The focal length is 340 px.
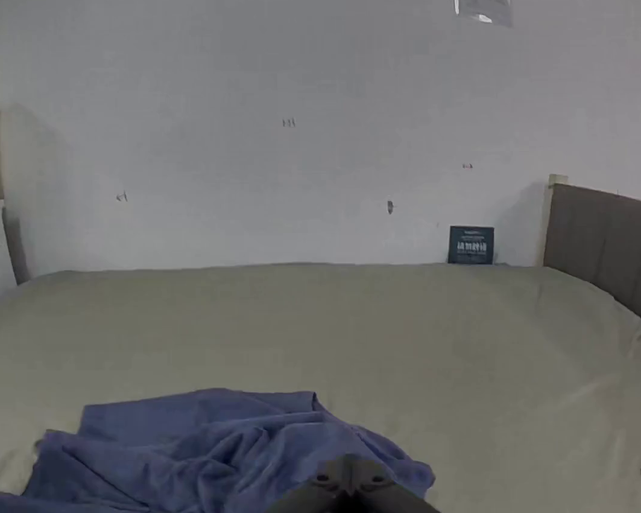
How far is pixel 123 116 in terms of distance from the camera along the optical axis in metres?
1.09

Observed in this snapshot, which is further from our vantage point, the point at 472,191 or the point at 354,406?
the point at 472,191

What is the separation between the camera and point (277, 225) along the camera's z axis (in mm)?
1186

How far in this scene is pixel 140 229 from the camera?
119.6 cm

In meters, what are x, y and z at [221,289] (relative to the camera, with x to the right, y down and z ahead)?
(-0.277, 0.088, 0.929)

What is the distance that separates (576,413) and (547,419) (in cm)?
5.4

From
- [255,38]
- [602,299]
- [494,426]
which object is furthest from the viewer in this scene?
[255,38]

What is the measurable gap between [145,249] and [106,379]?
31.89 inches

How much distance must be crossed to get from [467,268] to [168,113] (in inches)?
45.95

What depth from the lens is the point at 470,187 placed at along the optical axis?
1.14m

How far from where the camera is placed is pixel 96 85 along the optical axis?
105.6 cm

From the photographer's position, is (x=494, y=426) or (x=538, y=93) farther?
(x=538, y=93)

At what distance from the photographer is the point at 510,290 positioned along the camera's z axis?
839 mm

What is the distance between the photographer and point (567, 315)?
648 millimetres

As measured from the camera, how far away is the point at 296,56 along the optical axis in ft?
3.42

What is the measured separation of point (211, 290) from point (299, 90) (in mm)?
696

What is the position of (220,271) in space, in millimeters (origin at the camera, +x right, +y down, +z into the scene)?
(-331, 45, 1109)

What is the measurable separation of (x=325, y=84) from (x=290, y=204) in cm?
42.6

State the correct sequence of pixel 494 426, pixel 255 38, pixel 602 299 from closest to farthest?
1. pixel 494 426
2. pixel 602 299
3. pixel 255 38

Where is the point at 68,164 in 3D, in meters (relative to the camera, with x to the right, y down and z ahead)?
(-1.017, -0.403, 1.134)

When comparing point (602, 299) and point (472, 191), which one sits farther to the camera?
point (472, 191)

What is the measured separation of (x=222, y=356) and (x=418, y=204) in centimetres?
85.5

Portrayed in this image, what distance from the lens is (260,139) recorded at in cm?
111.6
